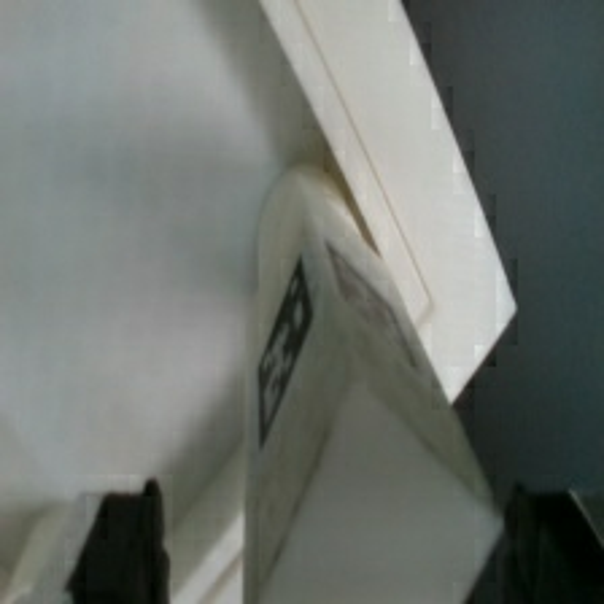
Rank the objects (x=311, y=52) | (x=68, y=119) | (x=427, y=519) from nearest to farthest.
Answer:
(x=427, y=519) → (x=311, y=52) → (x=68, y=119)

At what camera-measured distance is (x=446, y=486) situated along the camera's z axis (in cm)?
6.8

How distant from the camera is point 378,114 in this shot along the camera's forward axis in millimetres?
115

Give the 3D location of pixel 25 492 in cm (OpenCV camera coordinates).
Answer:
(-10.2, 4.0, 15.5)

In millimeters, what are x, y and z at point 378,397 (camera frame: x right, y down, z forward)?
(11, 8, 62)

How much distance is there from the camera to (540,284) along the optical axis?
16.7 centimetres

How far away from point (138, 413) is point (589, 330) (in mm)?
178

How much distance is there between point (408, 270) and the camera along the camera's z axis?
0.128 m

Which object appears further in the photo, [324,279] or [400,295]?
[400,295]

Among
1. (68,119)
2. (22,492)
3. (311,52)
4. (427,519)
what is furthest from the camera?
(22,492)

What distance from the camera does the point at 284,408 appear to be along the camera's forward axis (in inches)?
3.18

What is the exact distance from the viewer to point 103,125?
0.132 m

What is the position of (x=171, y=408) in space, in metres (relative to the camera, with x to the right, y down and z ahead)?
(-0.049, 0.023, 0.155)

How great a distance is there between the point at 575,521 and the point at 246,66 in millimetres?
108

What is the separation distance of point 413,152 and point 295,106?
0.040m

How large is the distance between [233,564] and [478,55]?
0.127m

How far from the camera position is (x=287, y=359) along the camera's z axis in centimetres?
8.6

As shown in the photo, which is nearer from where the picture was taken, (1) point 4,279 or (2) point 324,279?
(2) point 324,279

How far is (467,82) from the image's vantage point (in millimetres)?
146

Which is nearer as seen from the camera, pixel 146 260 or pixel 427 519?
pixel 427 519

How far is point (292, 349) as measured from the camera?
0.280ft

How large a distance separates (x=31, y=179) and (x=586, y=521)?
0.153 m

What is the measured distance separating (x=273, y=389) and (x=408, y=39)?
0.063 m
